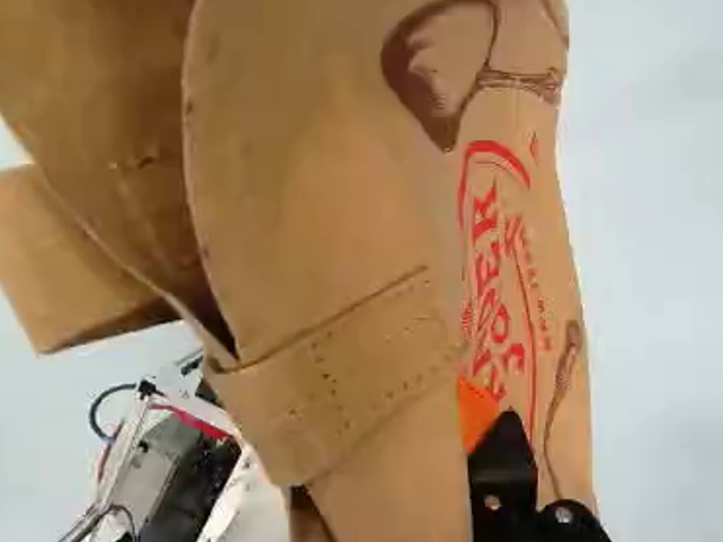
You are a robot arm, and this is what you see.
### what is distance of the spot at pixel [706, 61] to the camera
39.1 in or so.

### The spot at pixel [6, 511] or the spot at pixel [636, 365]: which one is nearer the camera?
It looks like the spot at pixel [636, 365] is nearer.

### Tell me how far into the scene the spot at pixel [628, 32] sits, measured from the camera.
40.2 in or so.

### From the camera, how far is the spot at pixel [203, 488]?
Somewhere near 33.9 in.

